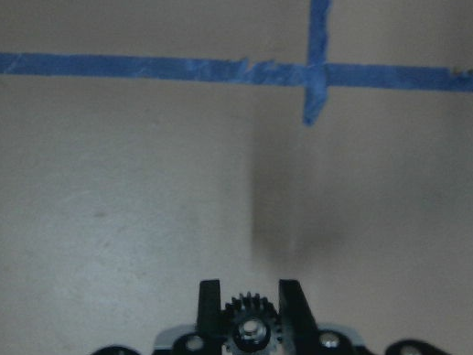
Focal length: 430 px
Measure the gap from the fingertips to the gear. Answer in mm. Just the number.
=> 11
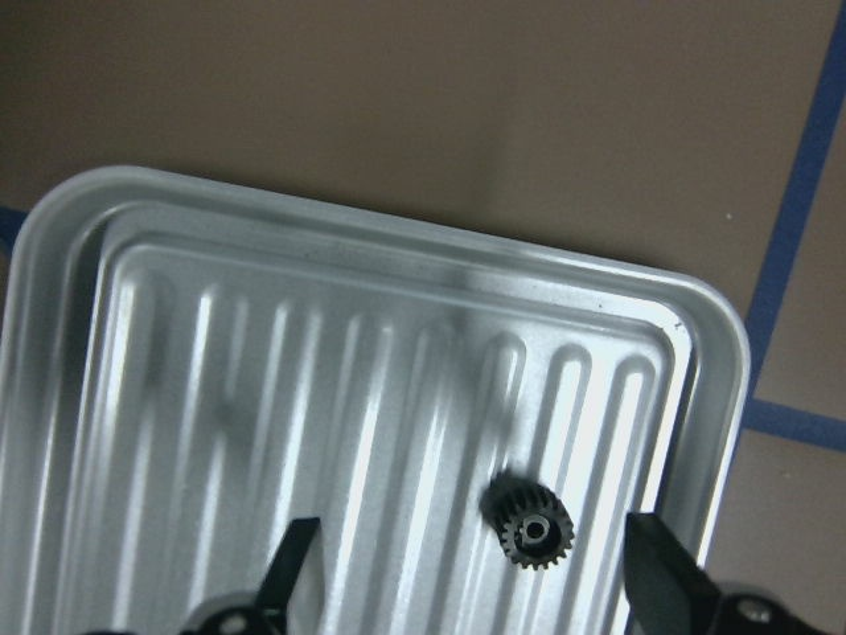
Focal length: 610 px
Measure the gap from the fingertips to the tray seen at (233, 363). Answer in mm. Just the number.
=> 81
